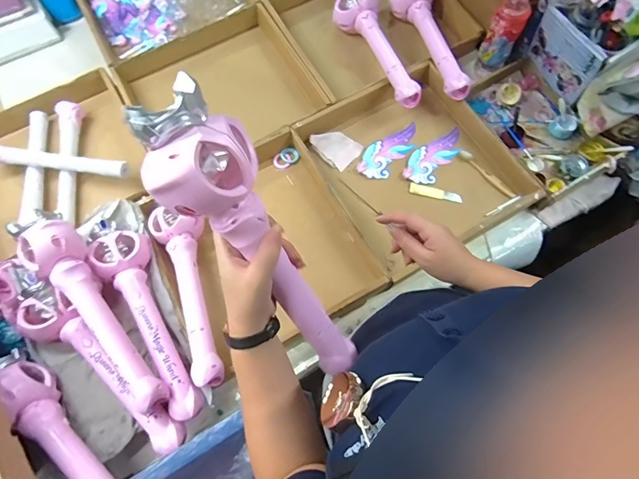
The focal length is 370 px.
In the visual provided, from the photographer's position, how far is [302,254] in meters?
0.718

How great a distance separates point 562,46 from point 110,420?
3.445 ft

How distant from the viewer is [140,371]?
54.3 cm

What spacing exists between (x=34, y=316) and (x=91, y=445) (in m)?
0.219

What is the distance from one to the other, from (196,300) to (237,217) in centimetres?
33.6

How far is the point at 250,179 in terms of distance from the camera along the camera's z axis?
0.322 metres

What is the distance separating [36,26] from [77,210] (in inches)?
19.66

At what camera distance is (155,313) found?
0.618 m

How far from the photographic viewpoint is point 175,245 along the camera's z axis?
0.658 m

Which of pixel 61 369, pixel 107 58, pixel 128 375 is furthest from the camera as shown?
pixel 107 58

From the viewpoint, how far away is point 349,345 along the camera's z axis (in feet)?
1.522

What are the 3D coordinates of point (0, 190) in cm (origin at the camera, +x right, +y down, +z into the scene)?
(-67.7, -10.4, 78.9)

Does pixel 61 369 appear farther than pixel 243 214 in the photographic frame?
Yes

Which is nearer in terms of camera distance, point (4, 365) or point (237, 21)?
point (4, 365)

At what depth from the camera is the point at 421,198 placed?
2.504 feet

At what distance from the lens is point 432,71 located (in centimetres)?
83.7

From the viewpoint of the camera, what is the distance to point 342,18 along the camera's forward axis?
2.801 ft

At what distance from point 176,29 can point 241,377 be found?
0.872 meters

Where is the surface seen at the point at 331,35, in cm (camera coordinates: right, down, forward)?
(2.9, -48.4, 88.4)

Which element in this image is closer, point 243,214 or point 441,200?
point 243,214

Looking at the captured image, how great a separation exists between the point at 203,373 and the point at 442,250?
393 millimetres

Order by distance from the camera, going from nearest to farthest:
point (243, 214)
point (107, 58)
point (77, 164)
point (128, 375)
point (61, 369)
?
point (243, 214)
point (128, 375)
point (61, 369)
point (77, 164)
point (107, 58)

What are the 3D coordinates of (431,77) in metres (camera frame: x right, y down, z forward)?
(0.254, -0.369, 0.845)
